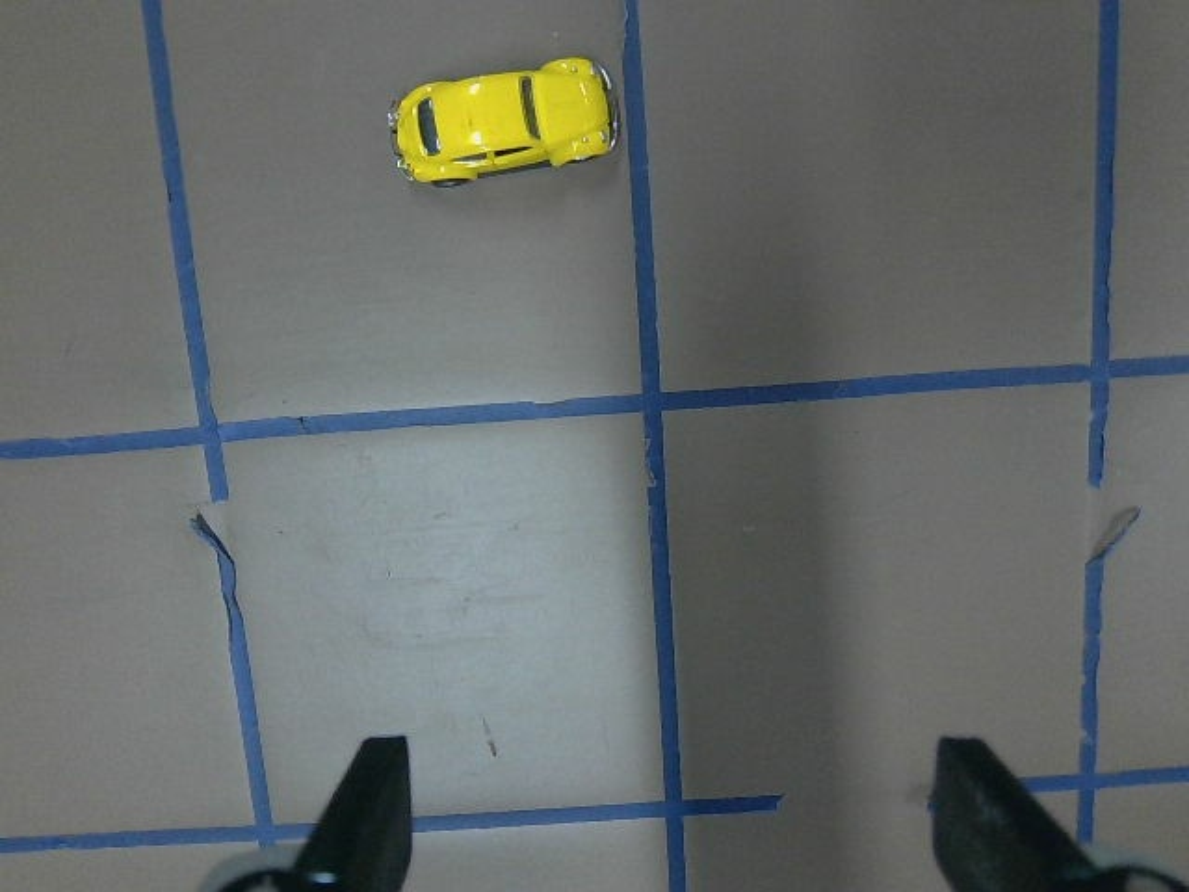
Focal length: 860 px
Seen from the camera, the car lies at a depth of 413 millimeters.
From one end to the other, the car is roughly 113 millimeters.
